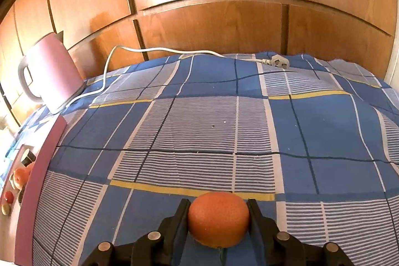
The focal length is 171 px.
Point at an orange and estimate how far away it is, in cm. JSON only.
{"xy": [219, 218], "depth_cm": 9.3}
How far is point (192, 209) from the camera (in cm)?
10.2
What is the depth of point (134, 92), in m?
0.28
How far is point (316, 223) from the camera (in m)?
0.11
